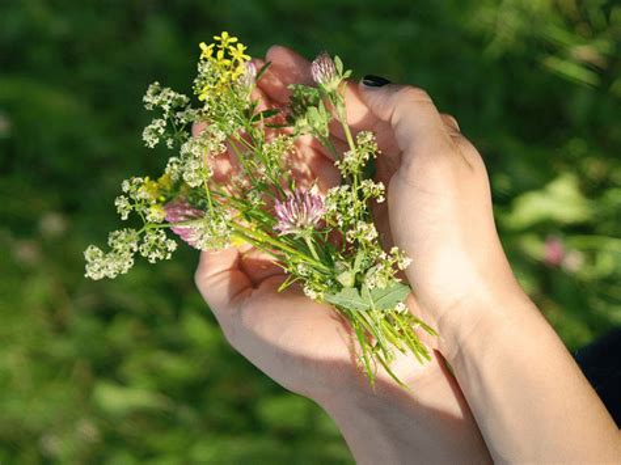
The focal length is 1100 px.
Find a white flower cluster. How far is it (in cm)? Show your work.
Pixel: (126, 252)
Endpoints: (87, 265), (170, 239)
Size in pixels = sqrt((170 - 87)^2 + (265 - 239)^2) = 87 px
Physical size: about 4.2 cm
Distance = focal length * physical size / size in pixels = 1100 * 4.2 / 87 = 53.1 cm
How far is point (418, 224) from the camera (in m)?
0.537
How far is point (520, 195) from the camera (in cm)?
71.7
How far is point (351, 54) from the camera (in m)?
0.770
